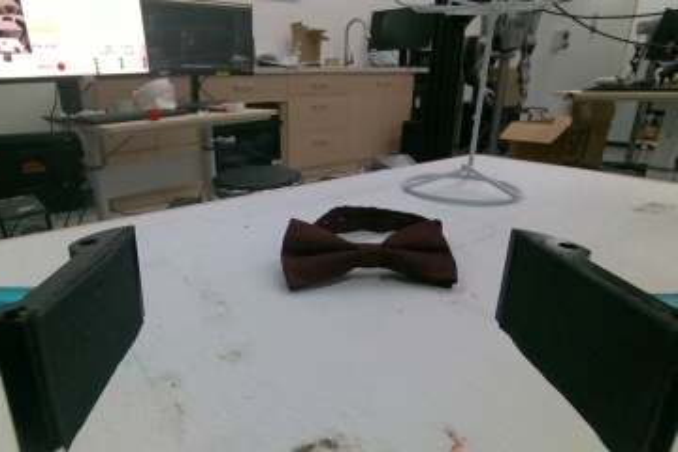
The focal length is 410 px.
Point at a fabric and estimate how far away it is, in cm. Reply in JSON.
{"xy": [321, 257], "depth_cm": 28.6}
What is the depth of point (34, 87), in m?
2.587
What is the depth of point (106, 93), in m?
1.865
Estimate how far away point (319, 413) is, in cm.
17.7
